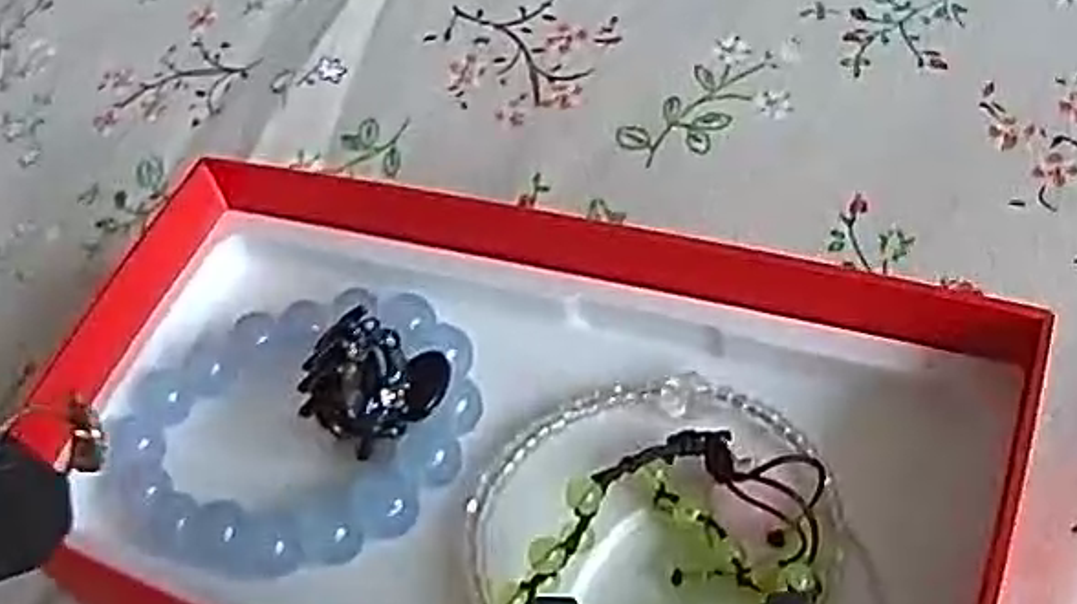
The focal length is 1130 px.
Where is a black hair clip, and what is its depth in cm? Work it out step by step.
Pixel: (367, 379)
Edges: (318, 339), (421, 420)
Size in the image = sqrt((421 - 318)^2 + (420 - 339)^2) = 131 px
Actual size ≈ 2.4 cm
Depth = focal length * actual size / size in the image = 1130 * 2.4 / 131 = 20.7 cm
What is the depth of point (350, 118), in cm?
30.2
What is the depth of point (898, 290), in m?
0.187
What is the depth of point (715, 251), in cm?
19.7
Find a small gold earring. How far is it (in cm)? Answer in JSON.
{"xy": [83, 431], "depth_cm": 19.7}
